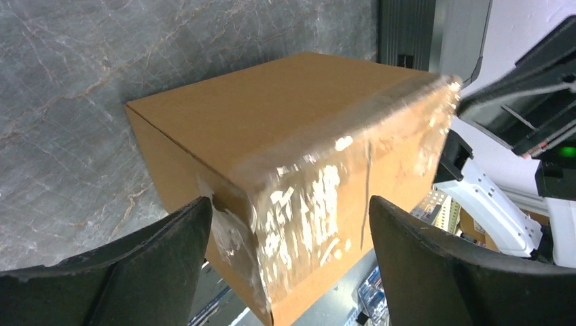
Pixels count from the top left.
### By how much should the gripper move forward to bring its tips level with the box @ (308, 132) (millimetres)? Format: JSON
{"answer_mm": 32}

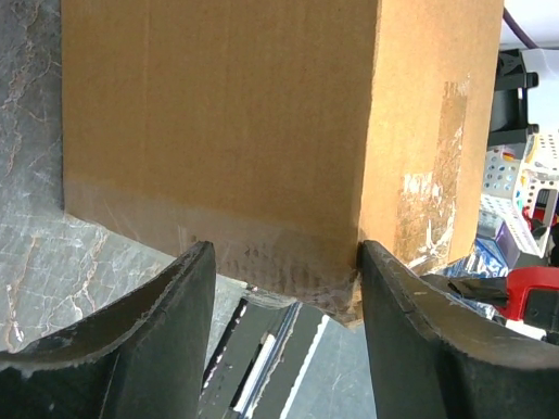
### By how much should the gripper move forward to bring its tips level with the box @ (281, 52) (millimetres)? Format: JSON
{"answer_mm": 49}

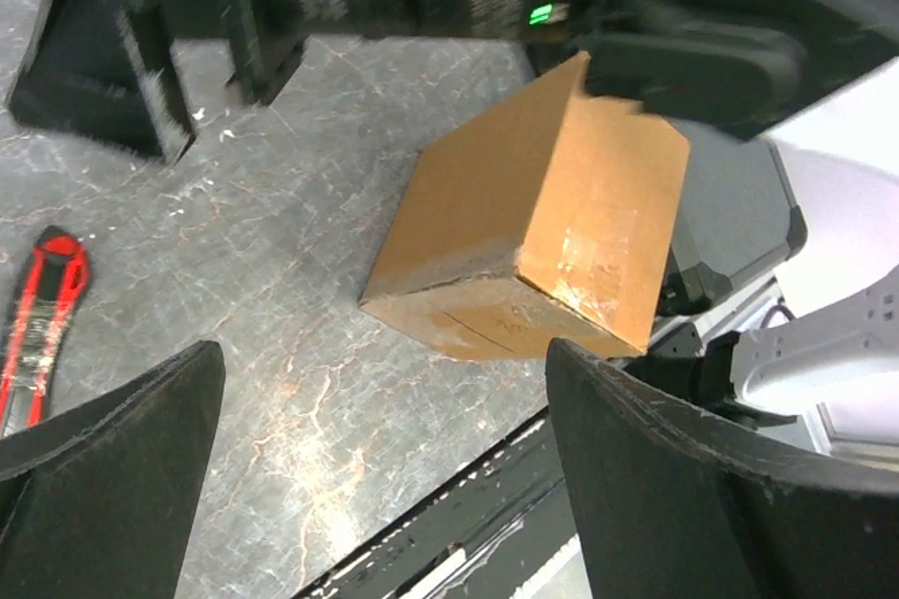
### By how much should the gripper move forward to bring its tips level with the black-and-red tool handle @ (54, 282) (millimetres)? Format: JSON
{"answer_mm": 146}

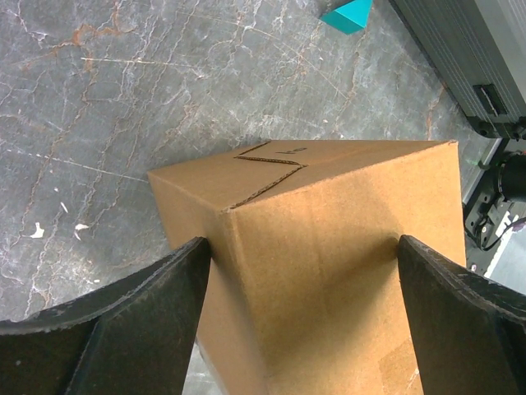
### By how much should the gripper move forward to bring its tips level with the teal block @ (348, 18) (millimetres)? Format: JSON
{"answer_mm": 240}

